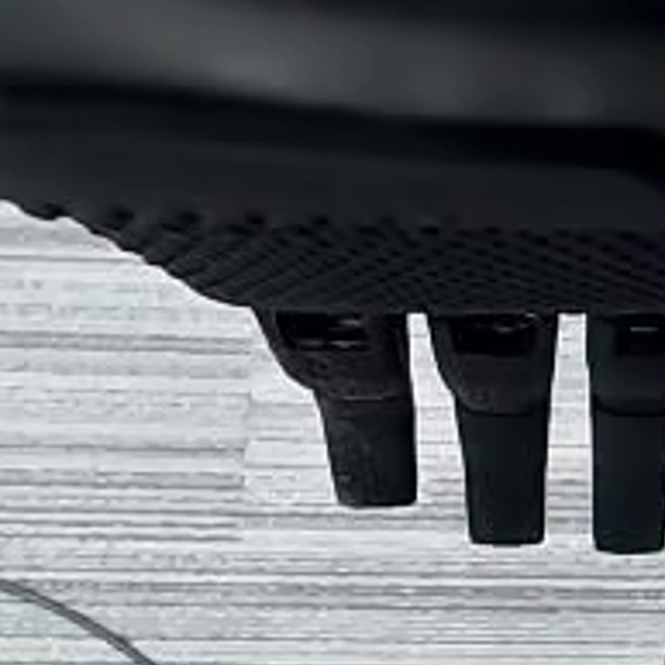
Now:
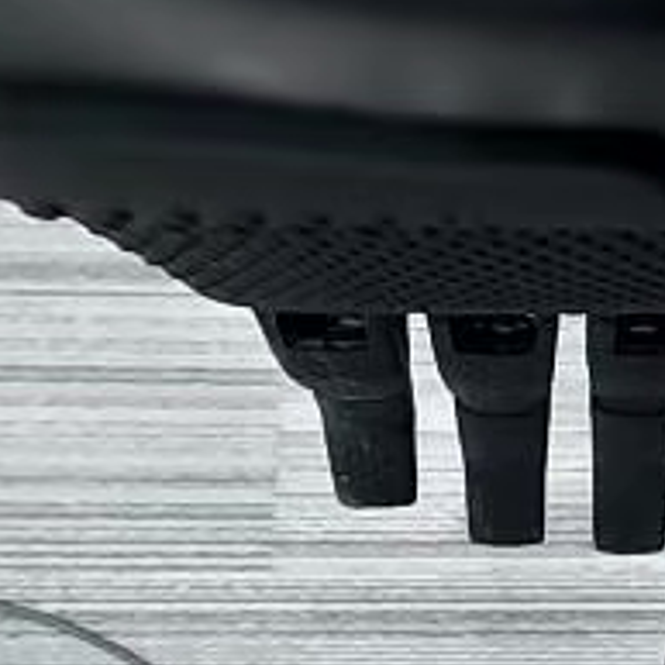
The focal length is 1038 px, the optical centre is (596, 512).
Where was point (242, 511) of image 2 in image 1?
[211, 482]
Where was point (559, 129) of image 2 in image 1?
on the gripper
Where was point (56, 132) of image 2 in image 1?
on the gripper
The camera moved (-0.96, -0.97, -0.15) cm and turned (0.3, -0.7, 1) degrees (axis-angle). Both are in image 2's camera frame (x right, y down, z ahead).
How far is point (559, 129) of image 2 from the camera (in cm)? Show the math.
In image 1: it moves with the camera, so can't triangulate
Estimated depth ≈ 5.7 cm
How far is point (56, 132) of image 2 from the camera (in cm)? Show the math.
In image 1: it moves with the camera, so can't triangulate
Estimated depth ≈ 5.8 cm
